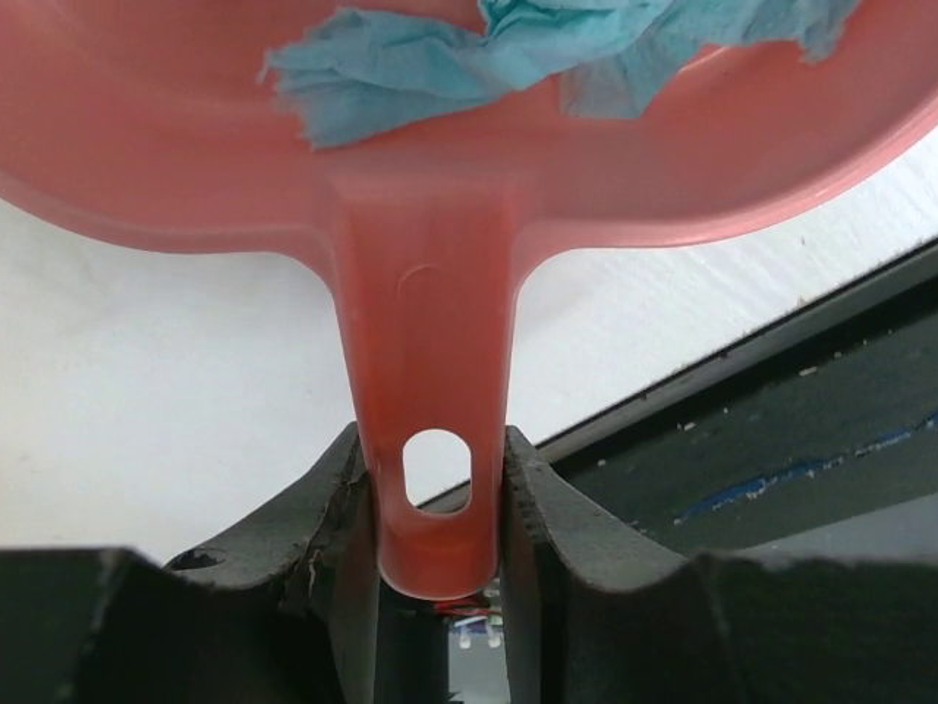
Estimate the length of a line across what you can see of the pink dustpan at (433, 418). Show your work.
Physical span ≈ 8.6 cm
Edges: (433, 121), (433, 597)
Span in pixels = 597 − 121 = 476 px
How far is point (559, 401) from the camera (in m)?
0.21
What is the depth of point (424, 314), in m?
0.10
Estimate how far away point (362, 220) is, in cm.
9.2
